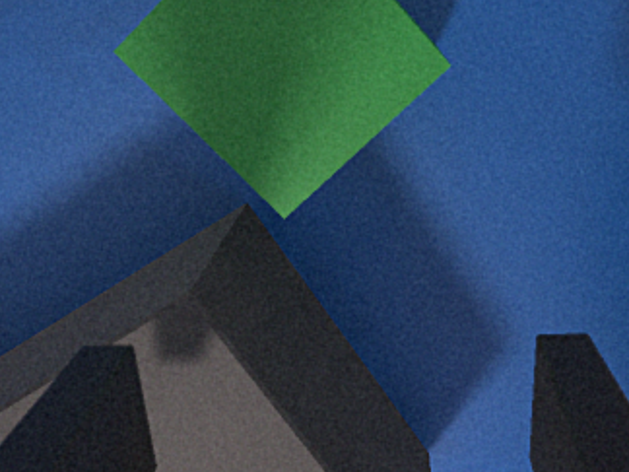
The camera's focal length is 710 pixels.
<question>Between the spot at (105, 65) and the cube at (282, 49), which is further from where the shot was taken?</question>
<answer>the spot at (105, 65)</answer>
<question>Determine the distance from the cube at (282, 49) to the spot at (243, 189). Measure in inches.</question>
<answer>2.2 inches</answer>
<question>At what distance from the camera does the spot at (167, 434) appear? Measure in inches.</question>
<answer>5.3 inches</answer>
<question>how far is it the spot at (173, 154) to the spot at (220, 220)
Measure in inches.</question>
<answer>0.7 inches</answer>
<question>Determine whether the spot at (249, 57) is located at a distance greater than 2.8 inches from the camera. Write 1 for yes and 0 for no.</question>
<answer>1</answer>
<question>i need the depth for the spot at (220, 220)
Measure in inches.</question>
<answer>6.8 inches</answer>
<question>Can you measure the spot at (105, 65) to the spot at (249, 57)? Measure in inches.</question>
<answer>2.3 inches</answer>
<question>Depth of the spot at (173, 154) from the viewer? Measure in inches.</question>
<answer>6.8 inches</answer>
